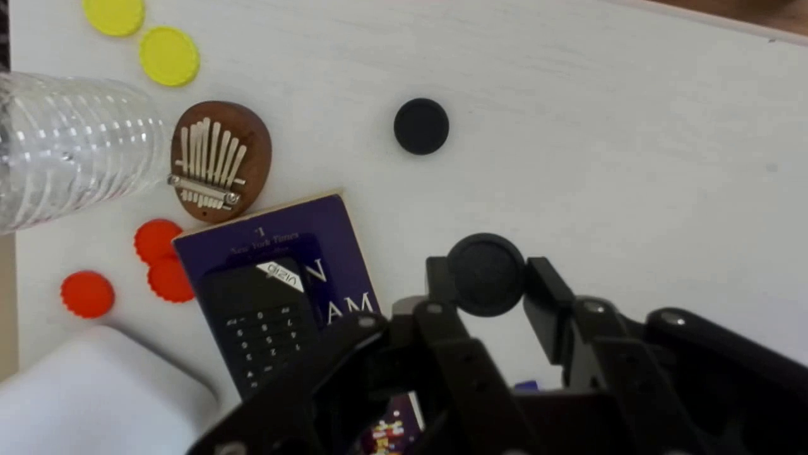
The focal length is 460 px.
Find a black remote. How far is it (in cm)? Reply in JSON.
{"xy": [271, 328], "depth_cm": 24.5}
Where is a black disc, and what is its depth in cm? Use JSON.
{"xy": [485, 270], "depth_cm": 16.9}
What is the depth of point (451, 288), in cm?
14.0
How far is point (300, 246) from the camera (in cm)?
25.7
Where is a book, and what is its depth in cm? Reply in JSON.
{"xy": [341, 253], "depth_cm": 25.6}
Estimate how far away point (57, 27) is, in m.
0.261
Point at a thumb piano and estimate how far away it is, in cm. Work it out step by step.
Location: (252, 146)
Edges: (217, 223), (224, 102)
Size in the image = √((224 - 217)² + (223 - 102)²) = 121 px
True size ≈ 6.8 cm
Distance = focal length × true size / size in the image = 460 × 6.8 / 121 = 25.9 cm
